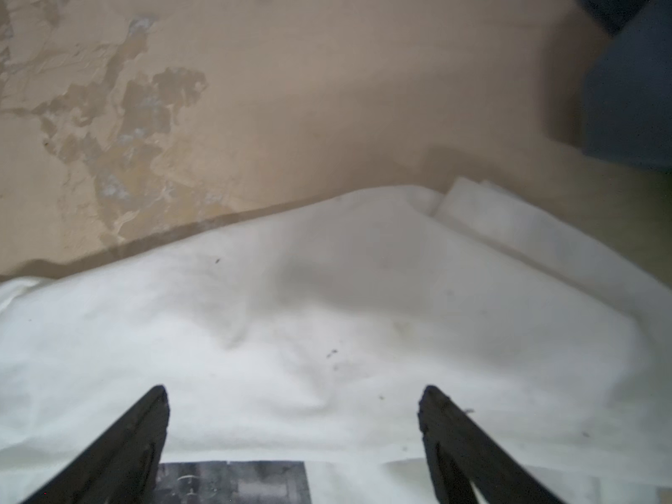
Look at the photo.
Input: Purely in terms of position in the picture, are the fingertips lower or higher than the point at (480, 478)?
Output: higher
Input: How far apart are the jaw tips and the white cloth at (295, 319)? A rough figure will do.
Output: roughly 0.06 m
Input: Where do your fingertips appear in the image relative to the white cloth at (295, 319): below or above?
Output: below
